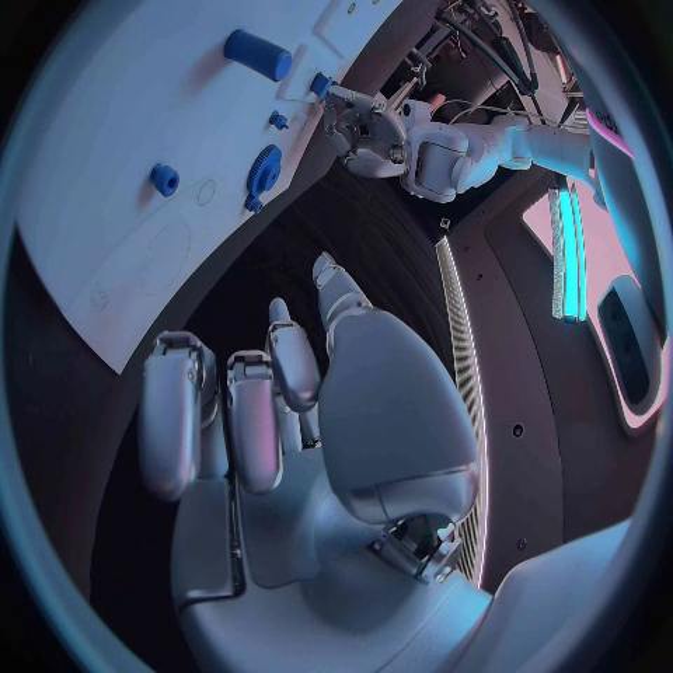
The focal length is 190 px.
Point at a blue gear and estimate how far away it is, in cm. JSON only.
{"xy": [265, 171], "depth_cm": 19.7}
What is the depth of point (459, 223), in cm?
238.4
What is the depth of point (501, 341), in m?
1.281
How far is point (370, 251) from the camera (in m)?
1.284
